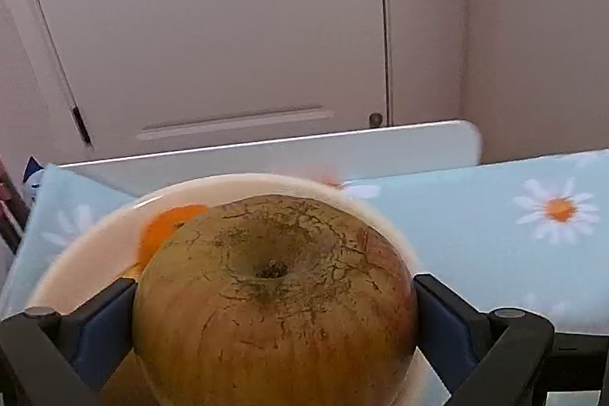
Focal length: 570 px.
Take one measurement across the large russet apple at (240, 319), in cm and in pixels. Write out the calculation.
Real size ≈ 6.4 cm
Edges: (132, 319), (416, 319)
Apparent size = 416 − 132 = 284 px
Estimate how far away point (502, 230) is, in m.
0.311
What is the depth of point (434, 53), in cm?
127.4
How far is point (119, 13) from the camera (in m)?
1.189
